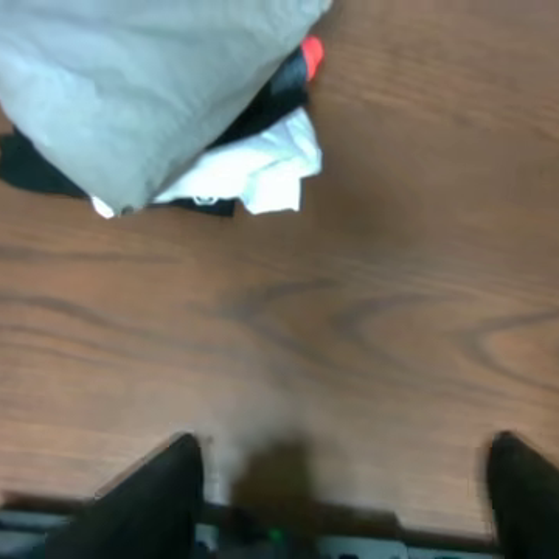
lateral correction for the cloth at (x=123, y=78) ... left
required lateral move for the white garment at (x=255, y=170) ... left
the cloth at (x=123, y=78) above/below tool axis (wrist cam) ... up 4.8 cm
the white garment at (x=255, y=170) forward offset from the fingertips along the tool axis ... 34.5 cm
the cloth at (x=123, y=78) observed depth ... 30.5 cm
